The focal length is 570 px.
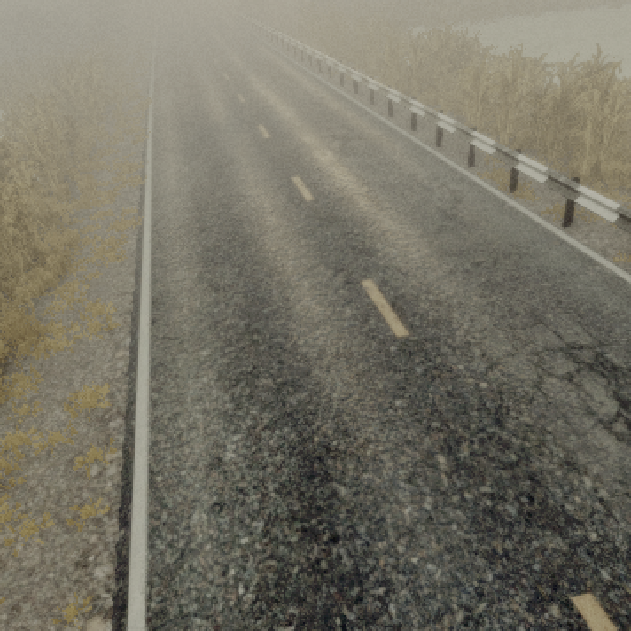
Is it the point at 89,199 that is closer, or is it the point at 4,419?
the point at 4,419

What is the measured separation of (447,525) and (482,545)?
14.0 inches

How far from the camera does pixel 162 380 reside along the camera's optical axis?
7736 millimetres

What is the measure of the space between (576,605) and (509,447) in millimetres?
1799

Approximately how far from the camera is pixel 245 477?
5.90 m

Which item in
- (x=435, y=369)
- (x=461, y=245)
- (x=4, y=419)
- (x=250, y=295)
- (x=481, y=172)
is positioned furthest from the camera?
(x=481, y=172)

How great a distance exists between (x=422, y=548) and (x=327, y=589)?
93 centimetres

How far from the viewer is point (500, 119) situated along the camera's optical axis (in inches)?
640

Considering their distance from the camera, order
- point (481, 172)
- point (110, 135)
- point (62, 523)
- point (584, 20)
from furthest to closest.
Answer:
point (584, 20) > point (110, 135) > point (481, 172) > point (62, 523)

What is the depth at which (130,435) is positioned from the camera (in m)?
6.90

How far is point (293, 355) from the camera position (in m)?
7.76

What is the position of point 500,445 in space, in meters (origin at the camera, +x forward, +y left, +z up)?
(5.87, -1.92, -1.39)

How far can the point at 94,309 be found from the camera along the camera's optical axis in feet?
32.4

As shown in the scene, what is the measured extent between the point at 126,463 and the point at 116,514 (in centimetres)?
75

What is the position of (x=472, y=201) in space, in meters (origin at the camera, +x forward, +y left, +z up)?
(11.95, -3.10, 2.19)

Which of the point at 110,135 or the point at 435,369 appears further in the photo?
the point at 110,135

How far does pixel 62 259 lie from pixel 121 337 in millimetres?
3623

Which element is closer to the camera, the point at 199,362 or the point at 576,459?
the point at 576,459

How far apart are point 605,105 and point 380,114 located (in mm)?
8496

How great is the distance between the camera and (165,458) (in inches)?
250

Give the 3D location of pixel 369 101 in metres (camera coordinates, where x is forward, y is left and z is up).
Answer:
(21.48, -1.84, 7.36)

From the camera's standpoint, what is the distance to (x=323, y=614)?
4.43 m

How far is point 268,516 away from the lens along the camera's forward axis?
540 centimetres
